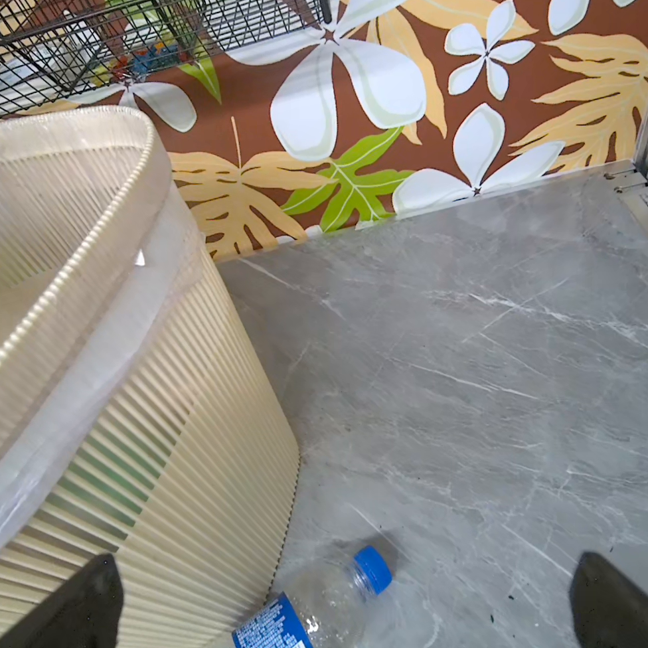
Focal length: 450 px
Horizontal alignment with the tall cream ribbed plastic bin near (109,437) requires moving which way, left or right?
Left.
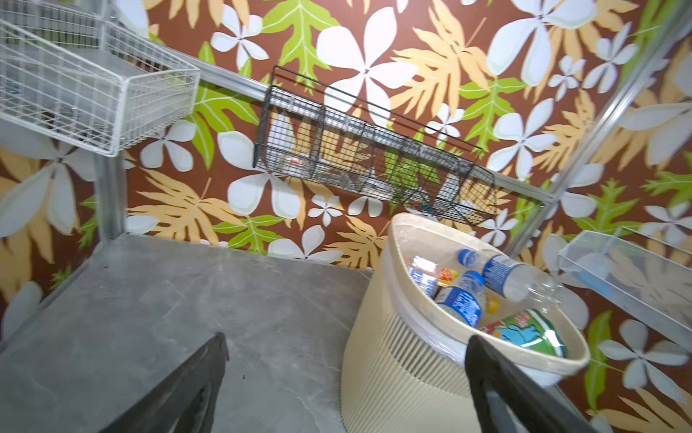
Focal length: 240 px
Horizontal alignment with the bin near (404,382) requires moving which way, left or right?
Right.
